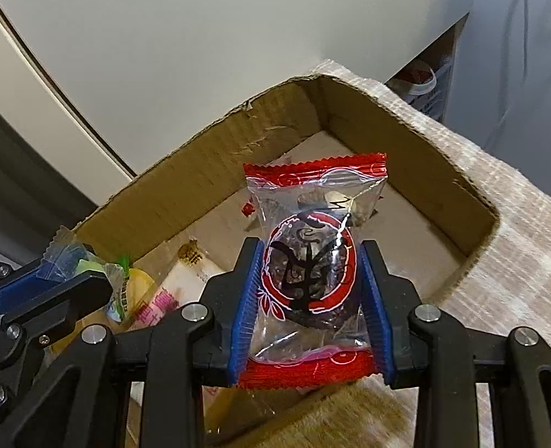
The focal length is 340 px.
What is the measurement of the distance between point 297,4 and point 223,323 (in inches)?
11.48

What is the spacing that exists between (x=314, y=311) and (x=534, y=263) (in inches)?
6.88

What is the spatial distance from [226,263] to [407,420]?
0.526ft

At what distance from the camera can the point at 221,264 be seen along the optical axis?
0.24 metres

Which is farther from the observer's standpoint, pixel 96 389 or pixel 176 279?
pixel 176 279

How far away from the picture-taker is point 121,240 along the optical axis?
237mm

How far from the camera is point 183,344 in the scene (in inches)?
2.88

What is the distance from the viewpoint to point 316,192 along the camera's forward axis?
11.9cm

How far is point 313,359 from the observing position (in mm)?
109

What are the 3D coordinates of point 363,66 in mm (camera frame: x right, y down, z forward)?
(112, -200, 389)

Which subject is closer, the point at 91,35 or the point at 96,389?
the point at 96,389

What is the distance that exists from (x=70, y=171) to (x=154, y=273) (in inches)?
4.03

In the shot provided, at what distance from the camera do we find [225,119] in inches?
8.68

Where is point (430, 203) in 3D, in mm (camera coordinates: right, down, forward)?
(98, -11, 198)

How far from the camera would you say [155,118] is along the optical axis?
0.848 feet

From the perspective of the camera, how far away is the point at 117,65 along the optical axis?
205mm

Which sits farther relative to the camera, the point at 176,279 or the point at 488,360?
the point at 176,279

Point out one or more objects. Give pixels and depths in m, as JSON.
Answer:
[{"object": "green packet", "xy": [79, 262], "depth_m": 0.132}, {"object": "checked cloth", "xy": [550, 256], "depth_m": 0.175}, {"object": "dark sweet", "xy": [312, 256], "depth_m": 0.104}]
